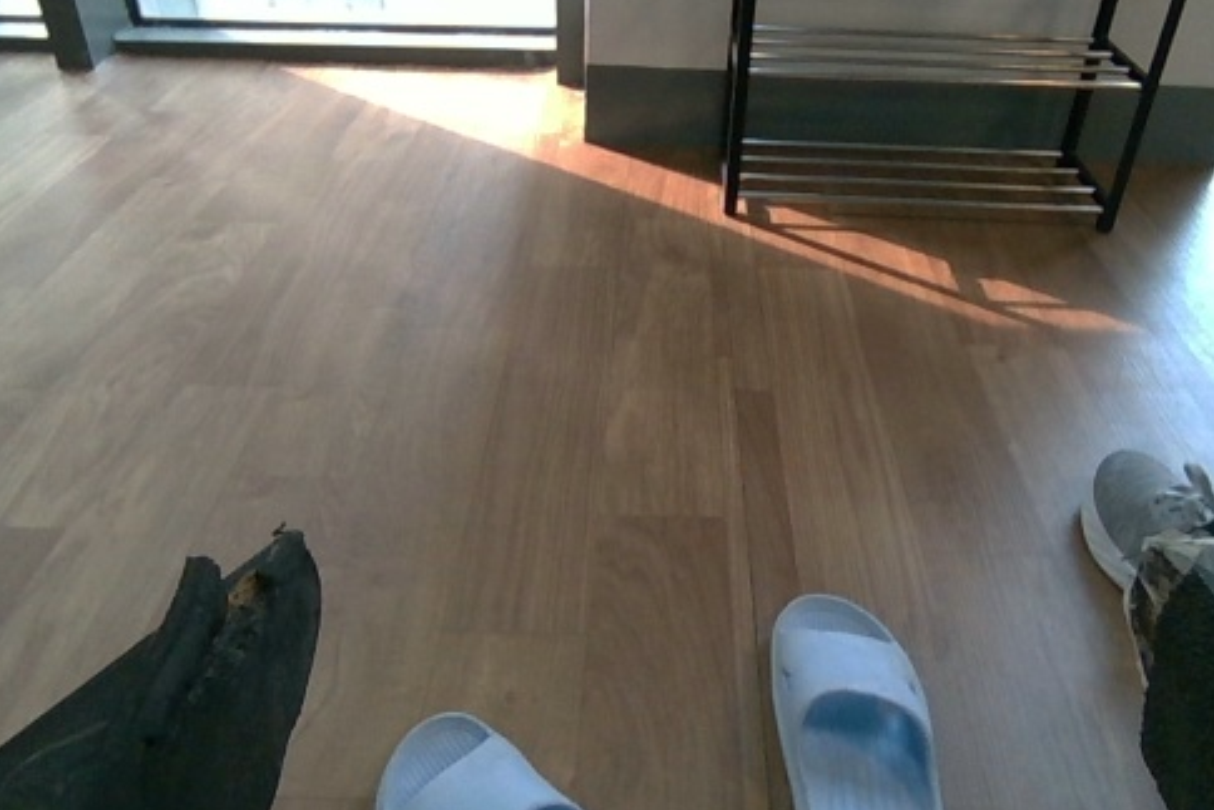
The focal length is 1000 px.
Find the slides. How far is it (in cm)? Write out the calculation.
Position in the image: (856, 758)
Edges: (792, 784), (937, 758)
Apparent size = √((937 - 792)² + (784 - 758)²) = 147 px
Physical size ≈ 9.2 cm
Depth = focal length × physical size / apparent size = 1000 × 9.2 / 147 = 62.6 cm
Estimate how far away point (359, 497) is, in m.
0.833
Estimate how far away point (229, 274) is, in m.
1.145
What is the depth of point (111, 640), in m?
0.708
